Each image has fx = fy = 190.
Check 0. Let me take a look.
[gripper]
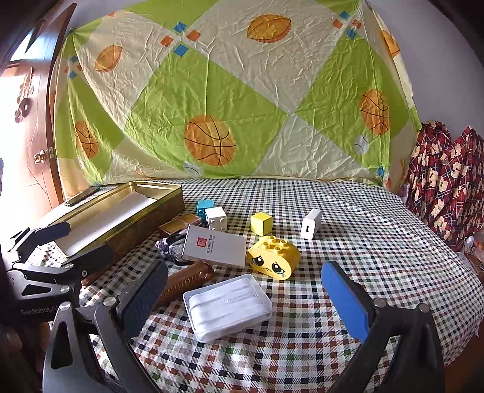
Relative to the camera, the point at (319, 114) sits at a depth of 472 mm.
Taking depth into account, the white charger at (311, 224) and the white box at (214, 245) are 156 mm apart.
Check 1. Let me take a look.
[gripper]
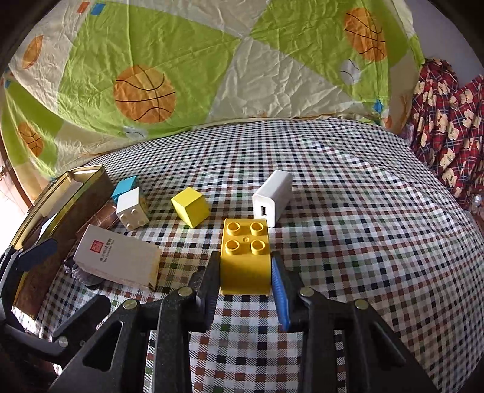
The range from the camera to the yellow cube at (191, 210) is 179 mm.
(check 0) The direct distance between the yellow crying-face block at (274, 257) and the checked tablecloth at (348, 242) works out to 157 mm.
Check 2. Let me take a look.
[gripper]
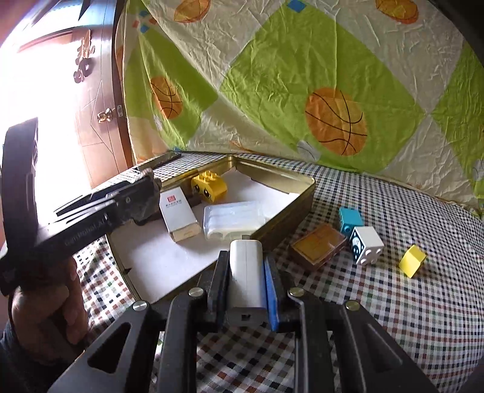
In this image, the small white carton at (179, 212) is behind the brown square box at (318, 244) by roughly 32 mm.
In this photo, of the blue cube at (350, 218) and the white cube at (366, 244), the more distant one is the blue cube.
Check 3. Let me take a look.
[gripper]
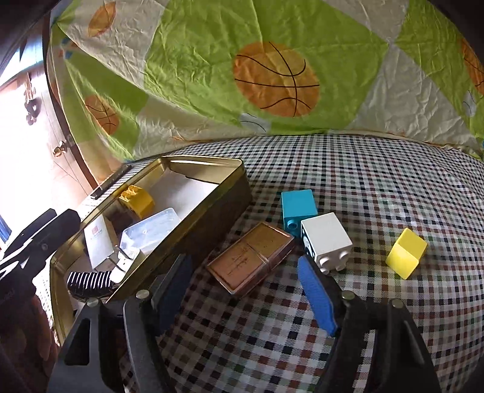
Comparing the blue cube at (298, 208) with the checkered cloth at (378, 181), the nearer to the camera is the blue cube.
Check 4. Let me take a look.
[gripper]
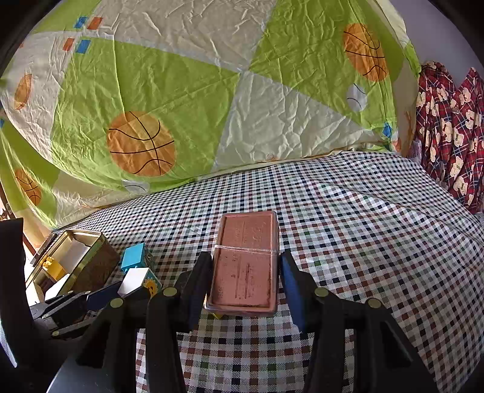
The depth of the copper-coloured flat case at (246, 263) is 112 mm.
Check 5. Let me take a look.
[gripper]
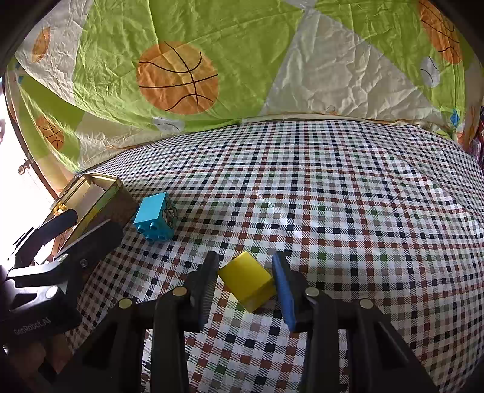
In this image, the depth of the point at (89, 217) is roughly 158 mm.
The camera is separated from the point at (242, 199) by 196 mm.
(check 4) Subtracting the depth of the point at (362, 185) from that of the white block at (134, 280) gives -108 mm.
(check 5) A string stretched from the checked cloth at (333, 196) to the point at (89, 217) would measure 266 mm.
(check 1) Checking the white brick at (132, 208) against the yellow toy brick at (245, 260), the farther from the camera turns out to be the white brick.
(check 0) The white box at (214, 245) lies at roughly 222 mm from the camera.
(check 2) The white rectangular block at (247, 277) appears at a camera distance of 92 mm.
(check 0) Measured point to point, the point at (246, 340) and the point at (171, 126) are 562 mm apart.
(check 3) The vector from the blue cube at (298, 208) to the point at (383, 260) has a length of 98 mm.
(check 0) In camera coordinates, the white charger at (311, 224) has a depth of 284 mm.
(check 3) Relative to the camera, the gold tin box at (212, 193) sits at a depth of 175 mm.
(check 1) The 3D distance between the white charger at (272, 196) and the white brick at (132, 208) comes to 153 mm.
